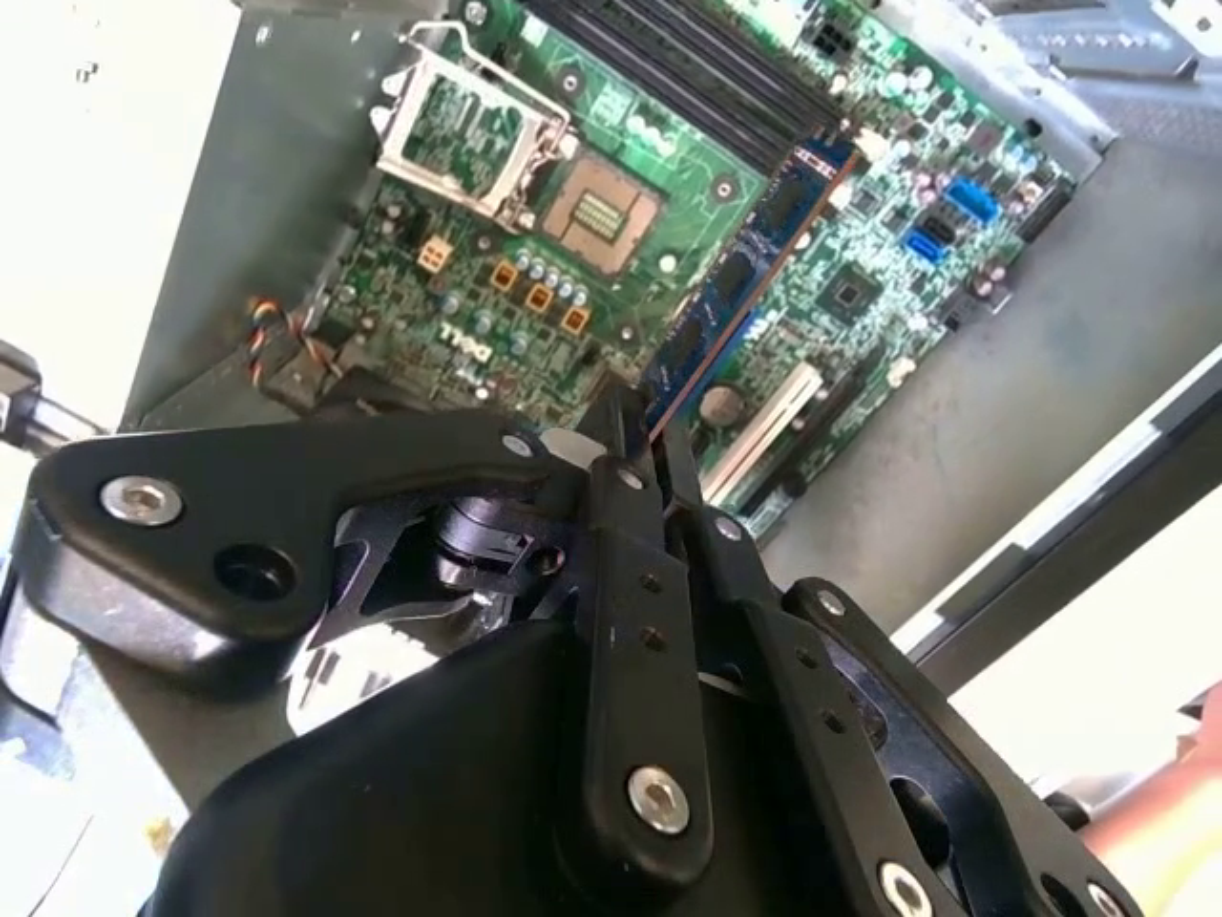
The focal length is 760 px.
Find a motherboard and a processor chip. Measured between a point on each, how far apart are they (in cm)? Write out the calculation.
Motherboard: pixel (569, 180), depth ≈ 31.3 cm
Processor chip: pixel (604, 211), depth ≈ 32.1 cm
Offset across the image ≈ 1.8 cm
Depth offset = 32.1 - 31.3 = 0.8 cm
Straight-line distance = √(offset across the image² + depth offset²) = √(1.8² + 0.8²) = 2.0 cm
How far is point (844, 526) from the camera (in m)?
0.34
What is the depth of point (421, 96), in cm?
28.4
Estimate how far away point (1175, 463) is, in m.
0.19
